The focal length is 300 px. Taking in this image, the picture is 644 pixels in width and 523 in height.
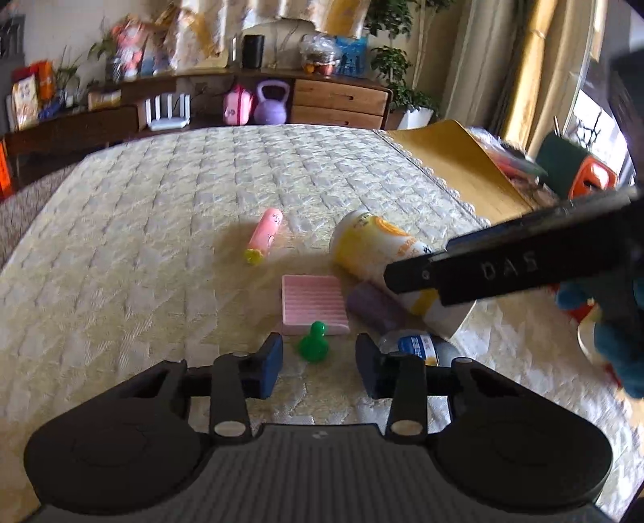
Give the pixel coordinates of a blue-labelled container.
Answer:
[418, 348]

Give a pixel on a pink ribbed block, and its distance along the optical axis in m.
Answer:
[314, 303], 0.189 m

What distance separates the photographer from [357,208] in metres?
0.305

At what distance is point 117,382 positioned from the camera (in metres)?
0.132

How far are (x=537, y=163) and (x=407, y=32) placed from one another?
125.6 centimetres

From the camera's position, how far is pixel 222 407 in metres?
0.068

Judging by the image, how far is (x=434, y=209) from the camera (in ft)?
1.092

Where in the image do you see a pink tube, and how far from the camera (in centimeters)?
(265,235), 22.4 centimeters

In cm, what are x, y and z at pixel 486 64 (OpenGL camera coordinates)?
(94.3, 114.0, -120.6)

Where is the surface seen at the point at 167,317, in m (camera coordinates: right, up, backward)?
(-0.096, -0.031, -0.173)

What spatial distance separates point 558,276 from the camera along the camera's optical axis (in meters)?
0.075

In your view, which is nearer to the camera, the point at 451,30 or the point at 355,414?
the point at 355,414

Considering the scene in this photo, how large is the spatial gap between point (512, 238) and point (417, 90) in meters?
1.859

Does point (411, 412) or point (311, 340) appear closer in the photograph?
point (411, 412)

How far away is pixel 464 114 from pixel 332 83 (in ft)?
2.591

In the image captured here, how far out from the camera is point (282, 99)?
1412mm

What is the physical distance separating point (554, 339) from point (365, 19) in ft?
5.780

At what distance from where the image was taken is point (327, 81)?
1340 millimetres

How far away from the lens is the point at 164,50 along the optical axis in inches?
48.51

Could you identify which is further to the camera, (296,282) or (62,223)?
(62,223)

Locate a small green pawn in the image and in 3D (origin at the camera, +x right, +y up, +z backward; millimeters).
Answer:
(315, 338), at (-2, -38, -161)
